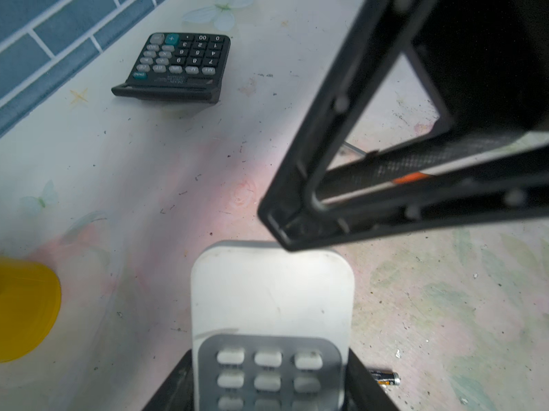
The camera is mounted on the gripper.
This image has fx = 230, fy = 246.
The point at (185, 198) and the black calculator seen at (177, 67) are 16.6 cm apart.
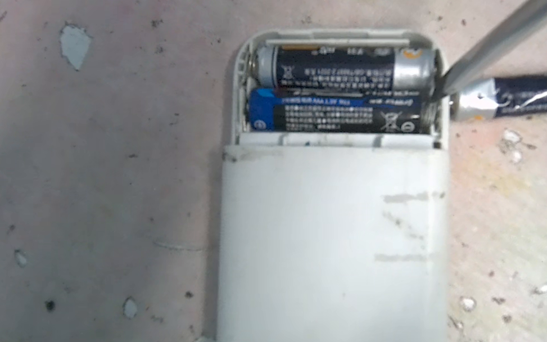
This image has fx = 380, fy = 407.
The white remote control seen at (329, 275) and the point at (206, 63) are 6.7 cm apart.
